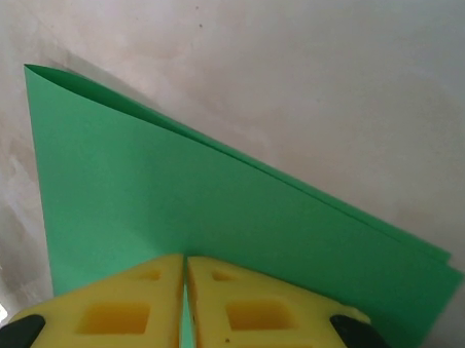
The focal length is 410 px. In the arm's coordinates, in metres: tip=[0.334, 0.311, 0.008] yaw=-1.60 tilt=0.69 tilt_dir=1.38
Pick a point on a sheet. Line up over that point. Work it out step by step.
Sheet: at (168, 198)
Going straight down, the gripper lands at: (191, 272)
Gap right in the image ≈ -0.004 m
Gap up in the image ≈ 0.020 m
Image right, in the arm's axes = (cos(yaw), sin(yaw)) = (cos(-1.60), sin(-1.60)) = (-0.029, -1.000)
Image up, in the arm's axes = (-sin(yaw), cos(yaw)) = (1.000, -0.029)
Move = gap right × image right + gap up × image up = -0.004 × (-0.029, -1.000) + 0.020 × (1.000, -0.029) = (0.020, 0.003) m
Target = tip + move = (0.334, 0.311) + (0.020, 0.003) = (0.354, 0.314) m
Length of the move = √(0.020² + 0.003²) = 0.02022 m
Already lined up (within 0.02 m)? 0.02022 ≥ 0.02, so no
